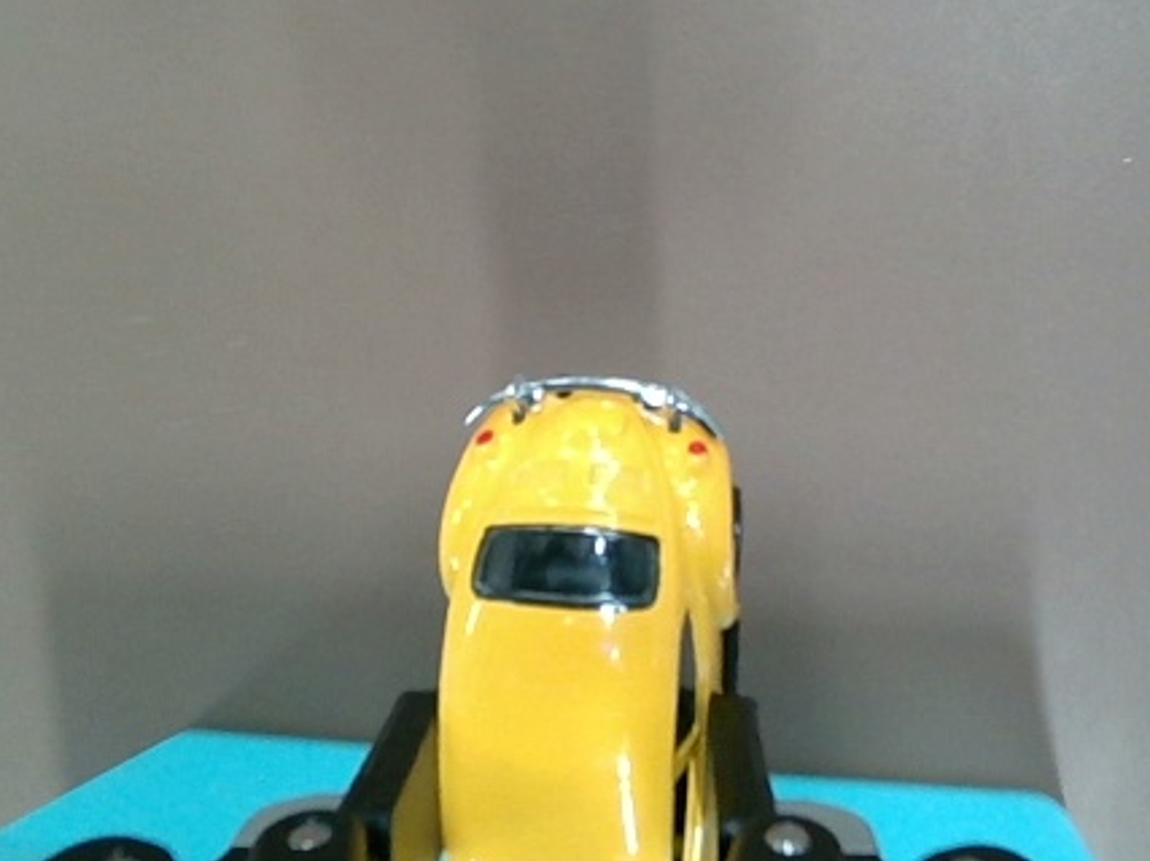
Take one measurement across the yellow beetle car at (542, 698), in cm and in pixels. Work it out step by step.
True size ≈ 3.9 cm
Opposite edges: (440, 698), (706, 698)
Size in the image = 706 - 440 = 266 px
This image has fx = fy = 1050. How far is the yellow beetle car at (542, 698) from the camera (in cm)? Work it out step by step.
Distance = focal length * true size / size in the image = 1050 * 3.9 / 266 = 15.4 cm
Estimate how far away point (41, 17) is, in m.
0.337
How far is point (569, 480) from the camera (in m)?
0.152
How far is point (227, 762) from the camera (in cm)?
33.3
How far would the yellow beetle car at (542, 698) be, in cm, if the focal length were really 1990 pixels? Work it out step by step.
Distance = focal length * true size / size in the image = 1990 * 3.9 / 266 = 29.2 cm
